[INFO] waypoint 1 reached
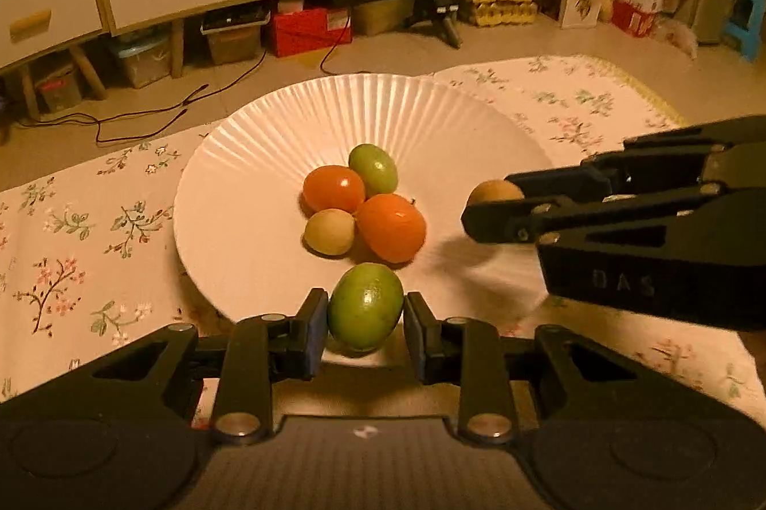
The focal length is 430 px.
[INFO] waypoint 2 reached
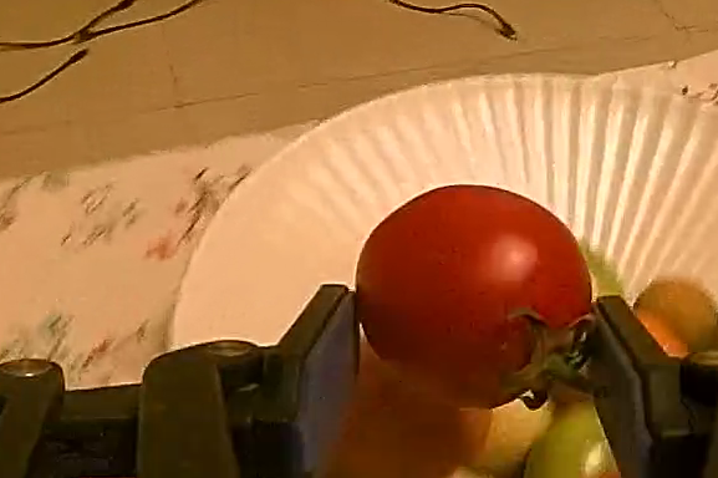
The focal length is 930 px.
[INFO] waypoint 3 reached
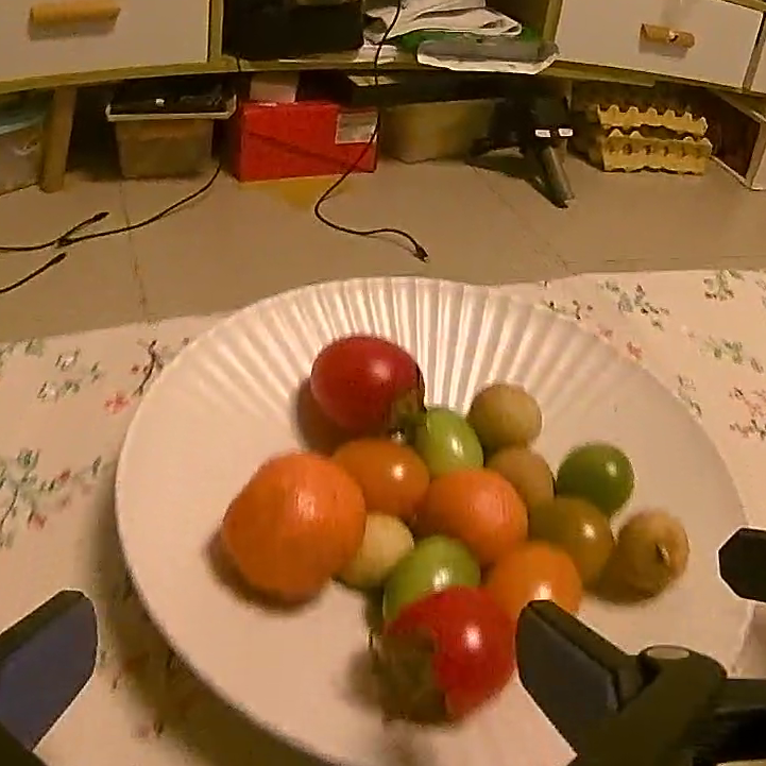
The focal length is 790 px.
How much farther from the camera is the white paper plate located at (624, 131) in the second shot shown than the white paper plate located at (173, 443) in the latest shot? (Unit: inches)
1.8 inches
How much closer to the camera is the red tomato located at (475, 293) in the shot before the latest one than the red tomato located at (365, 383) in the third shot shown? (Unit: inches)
5.1 inches
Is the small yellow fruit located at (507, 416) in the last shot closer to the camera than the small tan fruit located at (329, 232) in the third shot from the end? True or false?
false
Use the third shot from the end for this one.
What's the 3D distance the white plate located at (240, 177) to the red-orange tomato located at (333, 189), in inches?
2.2 inches
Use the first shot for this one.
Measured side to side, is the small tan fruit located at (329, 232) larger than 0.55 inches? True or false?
true
